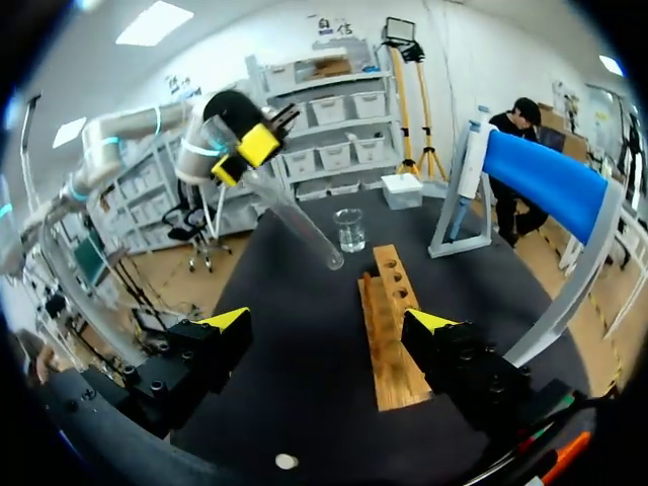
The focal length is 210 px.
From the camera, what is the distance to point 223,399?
22.9 centimetres

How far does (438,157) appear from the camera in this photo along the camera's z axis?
84.92 inches

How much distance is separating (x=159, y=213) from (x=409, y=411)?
3.055m

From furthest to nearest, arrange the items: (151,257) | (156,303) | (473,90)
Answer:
(151,257) → (473,90) → (156,303)

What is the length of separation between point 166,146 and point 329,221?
226.1 centimetres

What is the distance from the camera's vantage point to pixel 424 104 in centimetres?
154.3

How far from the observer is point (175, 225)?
5.844ft

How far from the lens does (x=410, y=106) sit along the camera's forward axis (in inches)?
73.27

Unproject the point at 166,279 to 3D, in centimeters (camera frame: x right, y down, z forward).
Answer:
(-180.2, 48.3, 185.0)

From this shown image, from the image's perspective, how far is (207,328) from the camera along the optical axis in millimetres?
71

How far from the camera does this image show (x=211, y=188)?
79.12 inches

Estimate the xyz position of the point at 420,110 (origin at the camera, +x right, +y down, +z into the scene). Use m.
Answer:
(1.007, -1.369, 1.877)

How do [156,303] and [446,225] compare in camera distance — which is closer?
[446,225]

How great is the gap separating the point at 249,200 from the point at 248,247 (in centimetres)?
176.4

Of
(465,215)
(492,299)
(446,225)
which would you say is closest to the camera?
(492,299)

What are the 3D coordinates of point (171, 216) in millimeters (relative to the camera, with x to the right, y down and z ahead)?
(-1944, -255, 2131)

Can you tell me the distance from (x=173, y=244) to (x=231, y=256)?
4.198 feet

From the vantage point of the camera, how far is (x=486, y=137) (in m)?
0.219

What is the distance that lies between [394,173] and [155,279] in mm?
3012

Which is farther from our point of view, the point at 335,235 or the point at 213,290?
the point at 213,290

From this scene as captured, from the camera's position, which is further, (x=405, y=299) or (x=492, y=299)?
(x=492, y=299)

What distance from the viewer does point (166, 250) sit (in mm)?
2470

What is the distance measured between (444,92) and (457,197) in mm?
2334
